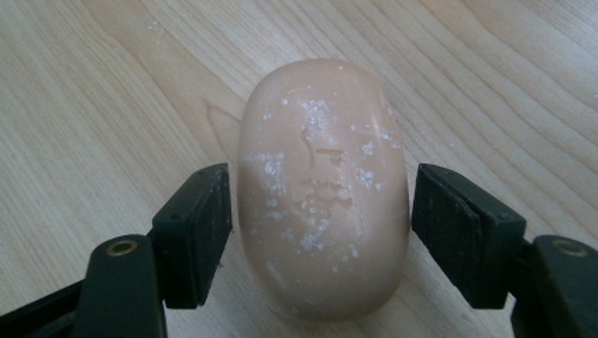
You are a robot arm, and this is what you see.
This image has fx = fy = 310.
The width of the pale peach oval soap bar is 5 cm.
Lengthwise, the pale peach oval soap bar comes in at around 7 cm.
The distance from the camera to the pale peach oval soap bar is 8 cm.
